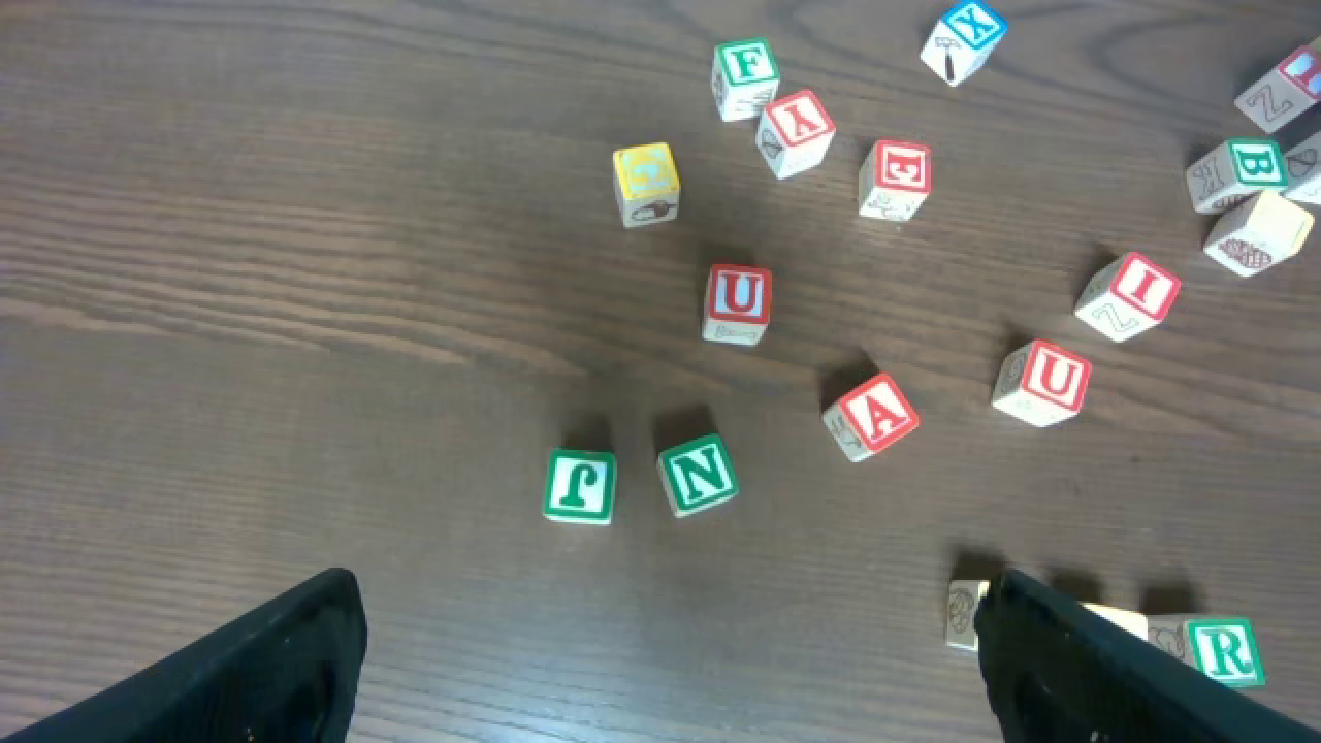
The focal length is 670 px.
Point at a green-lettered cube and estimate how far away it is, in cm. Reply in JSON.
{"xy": [581, 475], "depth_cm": 30.2}
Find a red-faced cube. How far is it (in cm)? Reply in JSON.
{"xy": [870, 420], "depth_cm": 31.5}
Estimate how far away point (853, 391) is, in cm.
31.9
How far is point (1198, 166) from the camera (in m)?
0.389
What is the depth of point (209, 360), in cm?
34.1
